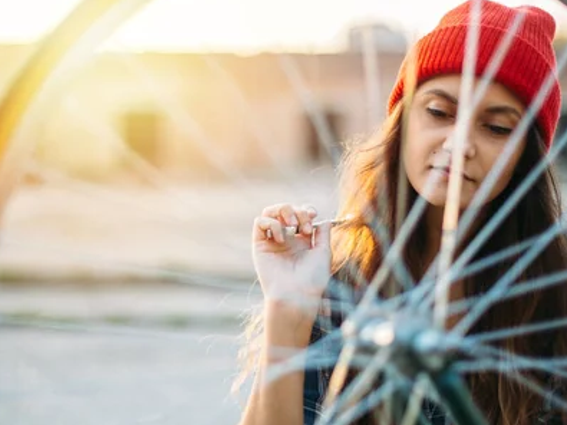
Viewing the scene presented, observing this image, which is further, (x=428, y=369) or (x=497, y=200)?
(x=497, y=200)

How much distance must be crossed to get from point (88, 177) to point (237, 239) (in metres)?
5.80

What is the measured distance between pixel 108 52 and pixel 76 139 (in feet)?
42.4

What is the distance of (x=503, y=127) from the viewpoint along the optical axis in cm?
111

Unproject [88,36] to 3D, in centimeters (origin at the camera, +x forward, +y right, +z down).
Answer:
(79, -19, -17)

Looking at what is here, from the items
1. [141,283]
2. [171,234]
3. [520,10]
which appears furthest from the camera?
[171,234]

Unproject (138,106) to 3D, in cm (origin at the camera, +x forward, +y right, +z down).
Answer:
(1438, -257, -187)

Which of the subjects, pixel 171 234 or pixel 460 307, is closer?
pixel 460 307

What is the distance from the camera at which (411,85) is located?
115 centimetres

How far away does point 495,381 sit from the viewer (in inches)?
50.1

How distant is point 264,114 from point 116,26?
13.3 meters

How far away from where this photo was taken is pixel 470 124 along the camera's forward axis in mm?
1082

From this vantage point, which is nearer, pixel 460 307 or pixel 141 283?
pixel 460 307

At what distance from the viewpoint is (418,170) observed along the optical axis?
3.75 ft

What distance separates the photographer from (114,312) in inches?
162

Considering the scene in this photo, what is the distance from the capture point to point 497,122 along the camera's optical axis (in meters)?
1.11

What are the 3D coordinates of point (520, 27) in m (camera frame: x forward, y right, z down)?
(1.12, 0.32, -0.25)

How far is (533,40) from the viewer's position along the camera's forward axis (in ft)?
3.69

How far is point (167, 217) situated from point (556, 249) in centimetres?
62

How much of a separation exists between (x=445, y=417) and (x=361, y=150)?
441mm

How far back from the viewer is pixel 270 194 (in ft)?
35.4

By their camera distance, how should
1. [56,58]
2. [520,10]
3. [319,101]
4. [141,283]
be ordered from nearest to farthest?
[56,58]
[520,10]
[141,283]
[319,101]

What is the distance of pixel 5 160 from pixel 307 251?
1.38ft
